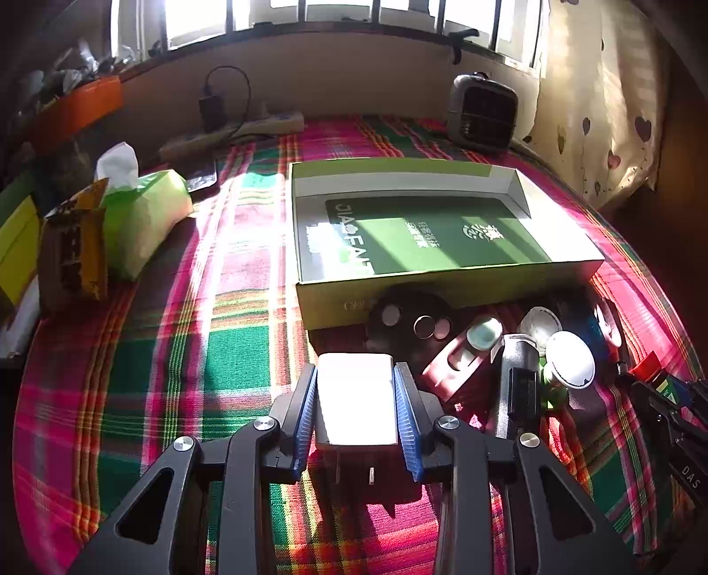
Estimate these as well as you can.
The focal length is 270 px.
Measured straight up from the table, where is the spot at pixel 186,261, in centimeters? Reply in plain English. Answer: Its height is 0.0 cm.
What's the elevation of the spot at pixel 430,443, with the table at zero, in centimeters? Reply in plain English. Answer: Its height is 4.1 cm.
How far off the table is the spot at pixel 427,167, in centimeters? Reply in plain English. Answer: Its height is 2.8 cm.
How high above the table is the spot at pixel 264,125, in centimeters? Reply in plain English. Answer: Its height is 1.9 cm.
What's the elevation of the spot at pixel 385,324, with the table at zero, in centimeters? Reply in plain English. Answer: It's 2.1 cm up.
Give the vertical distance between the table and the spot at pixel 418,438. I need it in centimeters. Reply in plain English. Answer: It's 4.2 cm up.
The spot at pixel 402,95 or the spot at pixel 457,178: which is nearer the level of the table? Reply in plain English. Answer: The spot at pixel 457,178 is lower.
